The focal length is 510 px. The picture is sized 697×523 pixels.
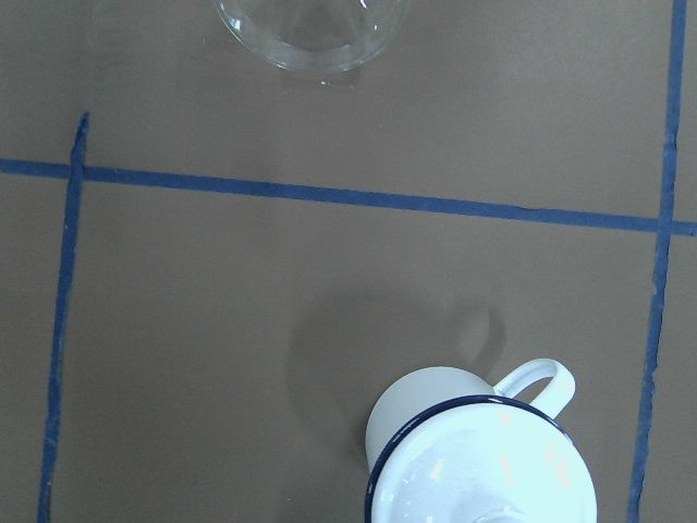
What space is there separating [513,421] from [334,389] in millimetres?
134

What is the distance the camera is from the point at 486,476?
229 mm

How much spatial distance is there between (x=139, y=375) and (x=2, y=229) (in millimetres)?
131

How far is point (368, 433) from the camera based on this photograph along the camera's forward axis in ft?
1.084

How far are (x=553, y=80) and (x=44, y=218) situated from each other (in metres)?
0.350

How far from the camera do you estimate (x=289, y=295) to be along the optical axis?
0.336m

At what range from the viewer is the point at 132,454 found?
1.095 ft

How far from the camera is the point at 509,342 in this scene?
0.341 meters

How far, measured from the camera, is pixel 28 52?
0.329 m

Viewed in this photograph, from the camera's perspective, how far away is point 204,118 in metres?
0.333

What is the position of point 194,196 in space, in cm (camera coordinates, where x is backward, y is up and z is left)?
(-33.3, 4.5, 10.2)

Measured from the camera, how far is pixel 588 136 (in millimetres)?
342

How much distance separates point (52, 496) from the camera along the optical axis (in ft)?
1.091

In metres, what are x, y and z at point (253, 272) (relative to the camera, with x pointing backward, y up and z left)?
(-0.335, -0.006, 0.063)

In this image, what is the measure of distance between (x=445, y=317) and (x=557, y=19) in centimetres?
21.4

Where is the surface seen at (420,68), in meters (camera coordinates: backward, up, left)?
(-0.337, 0.131, -0.048)

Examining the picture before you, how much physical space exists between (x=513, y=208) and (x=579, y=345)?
10.3 centimetres

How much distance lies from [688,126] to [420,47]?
19.1cm
